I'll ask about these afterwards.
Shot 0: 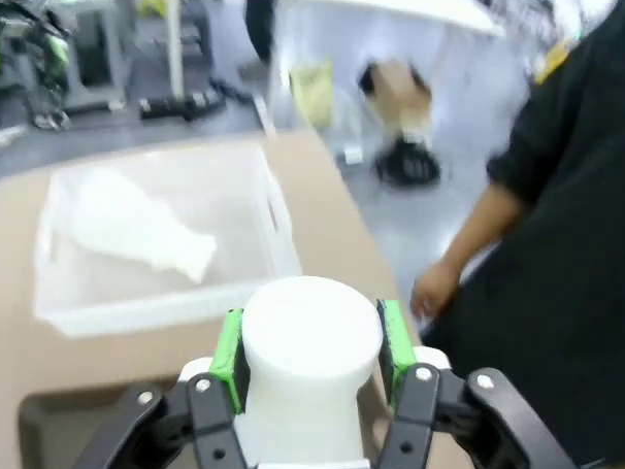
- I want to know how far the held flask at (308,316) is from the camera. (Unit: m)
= 0.13
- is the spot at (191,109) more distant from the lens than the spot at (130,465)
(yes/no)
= Yes.
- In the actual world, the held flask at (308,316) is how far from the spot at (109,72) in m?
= 2.53
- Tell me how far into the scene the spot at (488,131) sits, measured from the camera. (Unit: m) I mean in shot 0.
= 2.48
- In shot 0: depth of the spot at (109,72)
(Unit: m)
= 2.01
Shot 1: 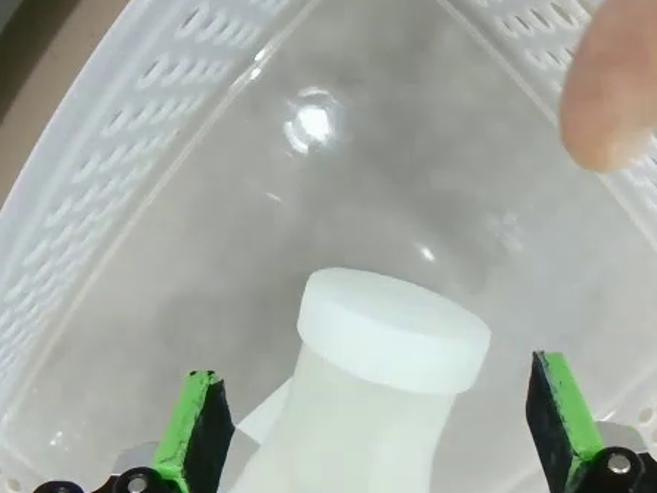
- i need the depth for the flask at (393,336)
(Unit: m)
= 0.13
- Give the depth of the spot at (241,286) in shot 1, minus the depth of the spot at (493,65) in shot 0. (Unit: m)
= -3.26
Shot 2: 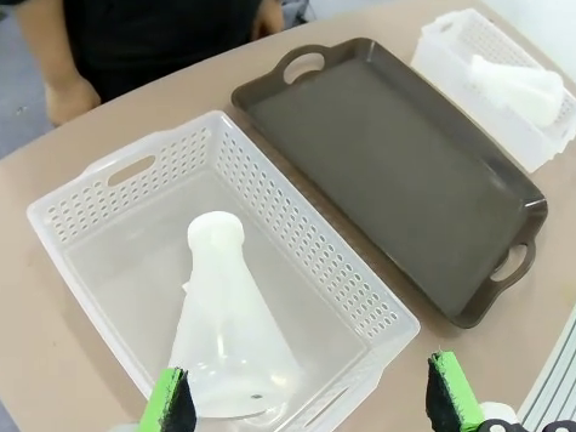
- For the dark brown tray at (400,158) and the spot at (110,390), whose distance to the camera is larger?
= dark brown tray at (400,158)
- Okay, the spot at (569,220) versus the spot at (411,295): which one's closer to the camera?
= spot at (411,295)
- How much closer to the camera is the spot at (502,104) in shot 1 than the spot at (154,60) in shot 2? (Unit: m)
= 0.49
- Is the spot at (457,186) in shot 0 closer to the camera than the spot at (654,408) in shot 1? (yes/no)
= No.
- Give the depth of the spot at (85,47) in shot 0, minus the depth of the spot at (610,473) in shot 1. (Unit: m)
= 1.97
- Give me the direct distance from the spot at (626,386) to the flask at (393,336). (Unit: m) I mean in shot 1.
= 0.13
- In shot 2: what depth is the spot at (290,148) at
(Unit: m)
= 0.52
